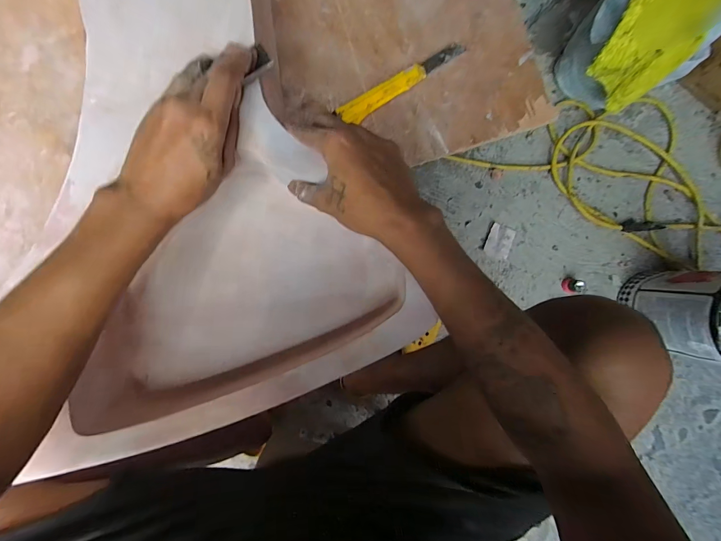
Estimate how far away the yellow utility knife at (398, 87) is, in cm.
43.2
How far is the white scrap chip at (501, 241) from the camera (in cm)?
68.8
